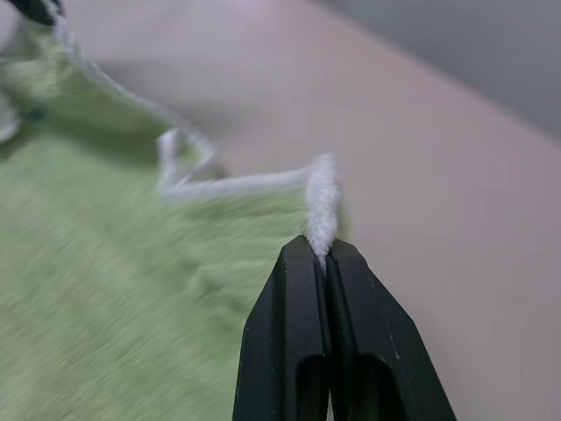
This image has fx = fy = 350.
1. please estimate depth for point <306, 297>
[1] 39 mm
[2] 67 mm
2
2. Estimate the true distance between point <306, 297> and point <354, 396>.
19 mm
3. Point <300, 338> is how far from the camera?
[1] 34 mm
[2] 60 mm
2
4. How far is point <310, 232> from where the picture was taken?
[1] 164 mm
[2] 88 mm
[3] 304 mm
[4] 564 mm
2
